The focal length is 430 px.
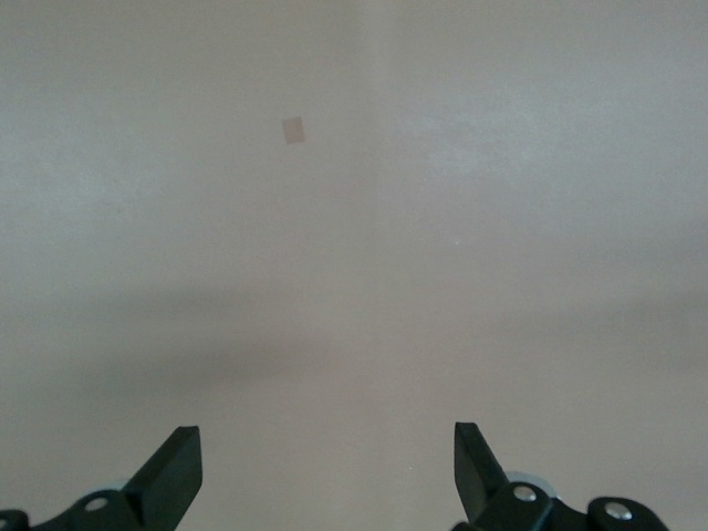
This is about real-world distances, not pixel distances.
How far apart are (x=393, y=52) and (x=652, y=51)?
314 millimetres

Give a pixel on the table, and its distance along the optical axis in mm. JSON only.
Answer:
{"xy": [326, 441], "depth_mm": 574}

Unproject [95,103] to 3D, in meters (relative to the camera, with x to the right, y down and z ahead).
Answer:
(-0.304, -0.194, 0.494)

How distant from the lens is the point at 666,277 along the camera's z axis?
55.9 centimetres

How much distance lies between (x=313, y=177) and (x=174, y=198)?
170 millimetres

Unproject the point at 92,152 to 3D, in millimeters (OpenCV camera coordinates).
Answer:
(-313, -140, 502)

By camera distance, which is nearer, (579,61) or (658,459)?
(579,61)

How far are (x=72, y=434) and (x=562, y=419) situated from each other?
25.75 inches

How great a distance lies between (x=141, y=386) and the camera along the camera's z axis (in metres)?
0.549

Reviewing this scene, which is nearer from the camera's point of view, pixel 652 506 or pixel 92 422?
pixel 92 422

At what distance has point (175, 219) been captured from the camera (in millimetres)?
519

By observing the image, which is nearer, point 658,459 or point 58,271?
point 58,271

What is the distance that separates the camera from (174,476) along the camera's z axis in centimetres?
12.8

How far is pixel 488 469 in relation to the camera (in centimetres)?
11.6

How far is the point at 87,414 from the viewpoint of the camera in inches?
21.70

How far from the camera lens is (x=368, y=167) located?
52.1cm

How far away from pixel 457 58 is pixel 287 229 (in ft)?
0.946

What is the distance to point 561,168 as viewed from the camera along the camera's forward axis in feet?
1.743
